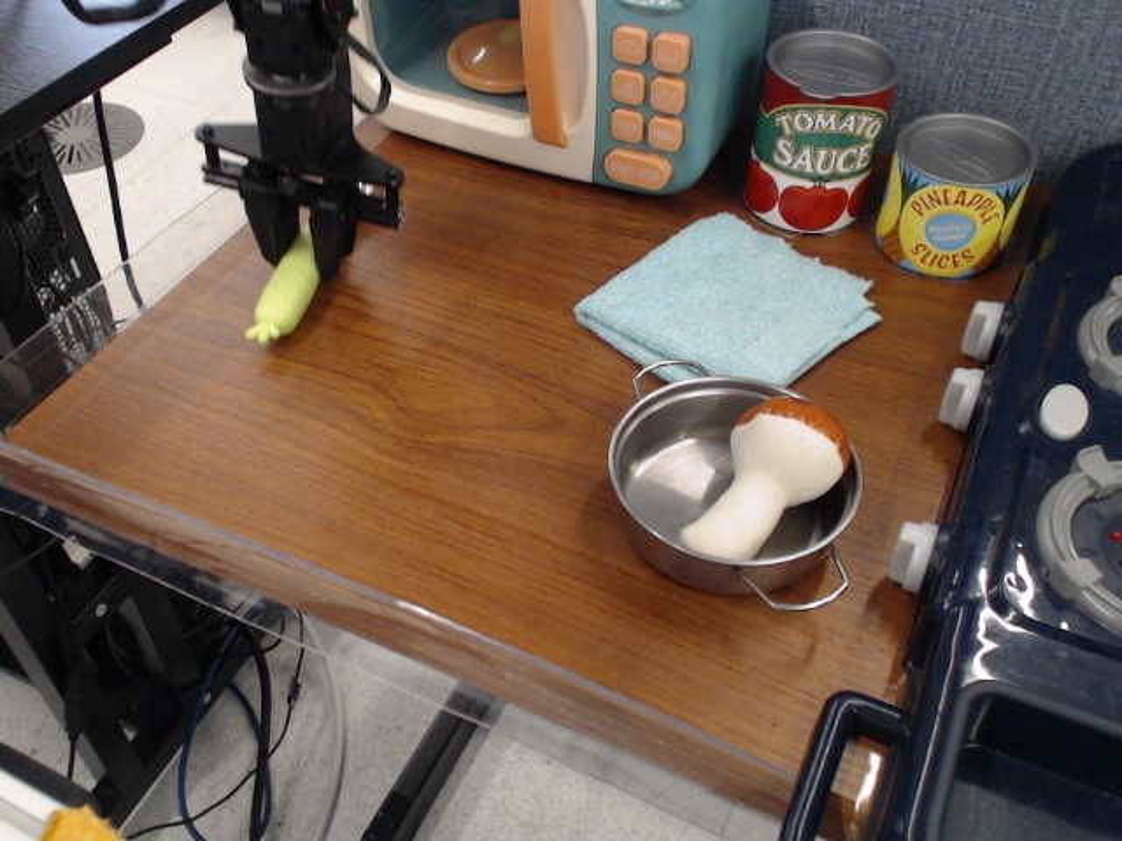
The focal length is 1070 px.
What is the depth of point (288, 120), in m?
0.479
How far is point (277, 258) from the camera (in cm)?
54.6
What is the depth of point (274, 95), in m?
0.460
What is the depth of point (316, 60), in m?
0.461
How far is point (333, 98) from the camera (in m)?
0.494
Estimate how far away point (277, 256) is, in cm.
54.6
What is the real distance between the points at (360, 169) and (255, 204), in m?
0.057
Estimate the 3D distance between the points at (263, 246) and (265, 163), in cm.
5.1
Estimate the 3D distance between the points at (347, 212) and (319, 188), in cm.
1.9
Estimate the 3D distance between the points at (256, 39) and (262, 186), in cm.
8.2
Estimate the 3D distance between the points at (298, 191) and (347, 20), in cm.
8.7
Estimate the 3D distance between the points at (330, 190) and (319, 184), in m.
0.013
